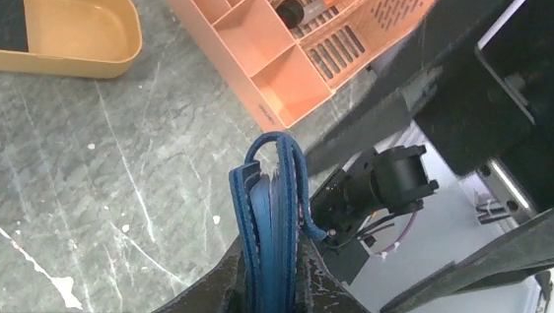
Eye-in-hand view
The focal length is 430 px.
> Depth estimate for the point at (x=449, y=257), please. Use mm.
744 mm
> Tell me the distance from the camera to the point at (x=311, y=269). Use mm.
105 mm
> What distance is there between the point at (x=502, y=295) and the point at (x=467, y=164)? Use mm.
767 mm
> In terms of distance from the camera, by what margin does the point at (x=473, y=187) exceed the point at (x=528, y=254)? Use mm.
710 mm
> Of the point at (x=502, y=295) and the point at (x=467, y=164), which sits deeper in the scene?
the point at (x=502, y=295)
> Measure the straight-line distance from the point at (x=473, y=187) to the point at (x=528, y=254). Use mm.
778 mm
